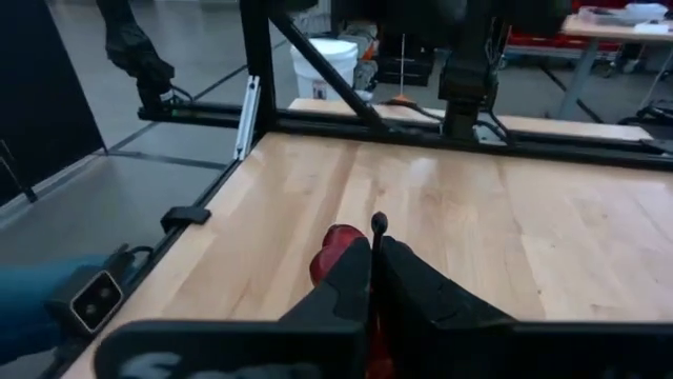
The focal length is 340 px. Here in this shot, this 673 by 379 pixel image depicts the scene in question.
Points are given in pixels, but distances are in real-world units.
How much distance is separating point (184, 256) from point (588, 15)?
111.73 inches

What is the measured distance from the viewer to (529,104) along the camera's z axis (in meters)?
2.909

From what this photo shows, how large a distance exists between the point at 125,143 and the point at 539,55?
4.038 m

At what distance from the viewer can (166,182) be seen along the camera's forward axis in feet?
6.396

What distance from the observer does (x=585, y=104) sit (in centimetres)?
287.2

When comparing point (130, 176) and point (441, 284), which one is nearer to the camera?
point (441, 284)

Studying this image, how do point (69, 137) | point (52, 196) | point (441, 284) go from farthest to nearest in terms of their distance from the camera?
1. point (69, 137)
2. point (52, 196)
3. point (441, 284)

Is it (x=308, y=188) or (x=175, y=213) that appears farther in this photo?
(x=308, y=188)

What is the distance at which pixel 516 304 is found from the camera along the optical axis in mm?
344

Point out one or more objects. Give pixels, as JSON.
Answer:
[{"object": "grapes", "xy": [334, 244]}]

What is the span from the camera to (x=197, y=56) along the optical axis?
382.6 centimetres

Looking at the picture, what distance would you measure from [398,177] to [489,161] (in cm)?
17.0

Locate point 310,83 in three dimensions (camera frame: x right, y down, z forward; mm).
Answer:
(-181, -706, 2238)

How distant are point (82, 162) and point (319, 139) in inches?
83.83

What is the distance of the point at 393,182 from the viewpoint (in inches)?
20.45

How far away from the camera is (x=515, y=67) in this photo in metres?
3.767

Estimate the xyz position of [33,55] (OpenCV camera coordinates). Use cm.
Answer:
(-156.8, -69.6, 172.8)

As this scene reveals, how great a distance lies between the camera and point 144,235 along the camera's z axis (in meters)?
1.598
